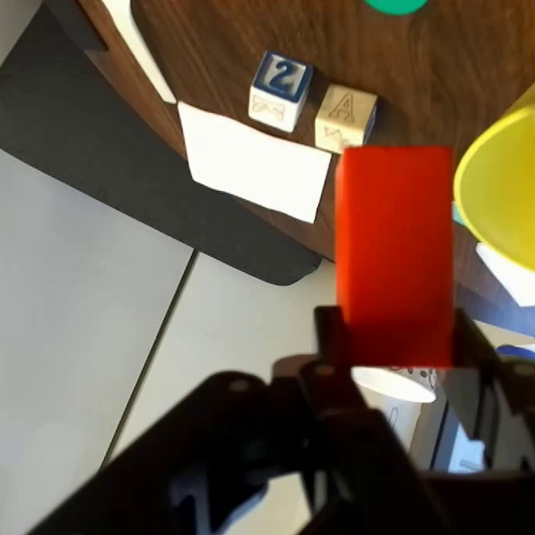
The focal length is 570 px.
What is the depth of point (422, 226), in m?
0.154
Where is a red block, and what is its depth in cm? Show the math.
Location: (394, 178)
Edge pixels: (393, 147), (395, 365)
Size in pixels = sqrt((395 - 393)**2 + (365 - 147)**2) = 218 px
Real size ~ 5.9 cm
Distance from the camera = focal length * real size / size in pixels = 570 * 5.9 / 218 = 15.4 cm
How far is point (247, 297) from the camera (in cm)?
177.8
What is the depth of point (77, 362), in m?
1.605
